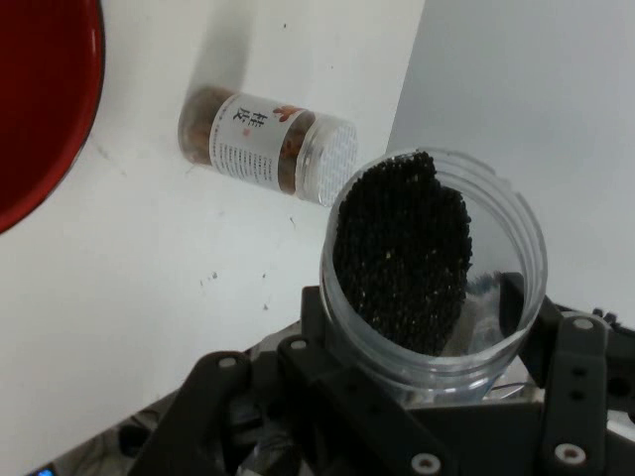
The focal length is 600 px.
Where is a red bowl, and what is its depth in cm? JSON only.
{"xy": [52, 39], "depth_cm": 27.6}
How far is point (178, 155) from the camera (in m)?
0.451
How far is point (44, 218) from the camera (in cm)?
35.8
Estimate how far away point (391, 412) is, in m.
0.105
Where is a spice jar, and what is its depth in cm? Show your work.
Position in the image: (276, 146)
Edge pixels: (255, 183), (278, 102)
Span in pixels = √((278 - 255)² + (183 - 102)²) = 84 px
Physical span ≈ 6.0 cm
Depth = focal length × physical span / span in pixels = 600 × 6.0 / 84 = 42.9 cm
